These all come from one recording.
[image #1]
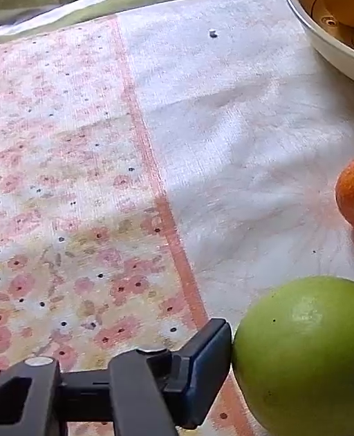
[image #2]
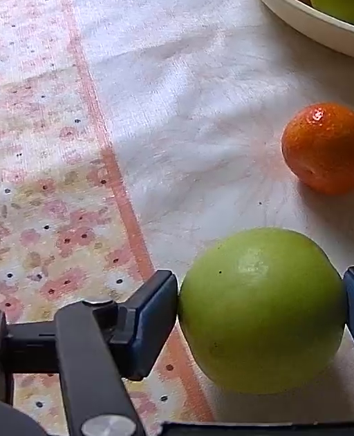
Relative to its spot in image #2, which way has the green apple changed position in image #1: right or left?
right

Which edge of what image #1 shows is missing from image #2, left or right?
left

